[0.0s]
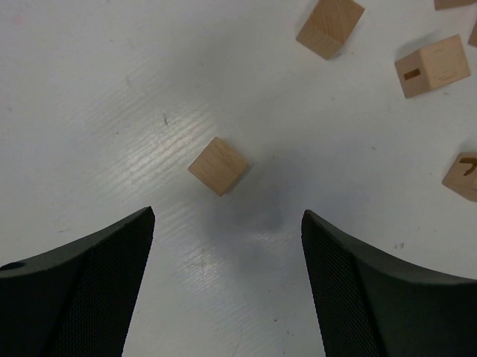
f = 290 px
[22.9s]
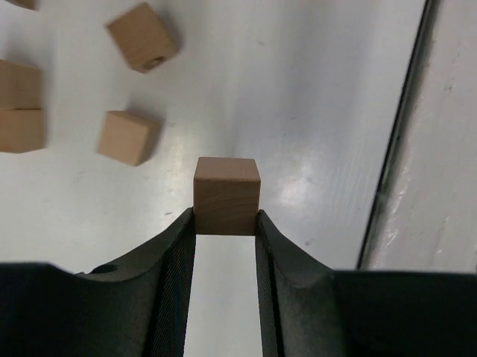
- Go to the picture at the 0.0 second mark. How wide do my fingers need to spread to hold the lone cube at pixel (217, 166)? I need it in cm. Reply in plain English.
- The lone cube at pixel (217, 166): about 3.1 cm.
